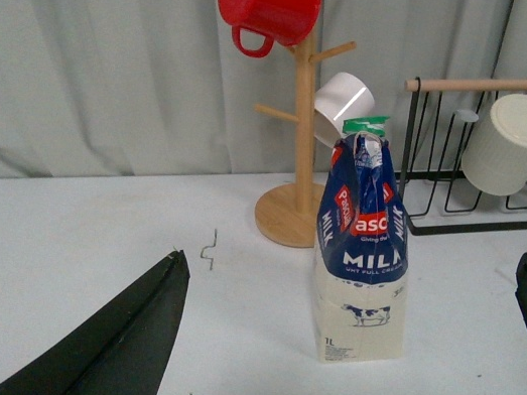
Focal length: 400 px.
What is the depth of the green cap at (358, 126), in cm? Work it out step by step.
Actual span ≈ 2.9 cm
Edge pixels: (343, 126), (384, 126)
Span in the image = 384 − 343 = 41 px
Depth = focal length × actual span ÷ span in the image = 400 × 2.9 ÷ 41 = 28.3 cm
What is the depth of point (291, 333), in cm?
37.6
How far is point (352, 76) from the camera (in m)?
0.475
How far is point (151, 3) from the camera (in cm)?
44.5
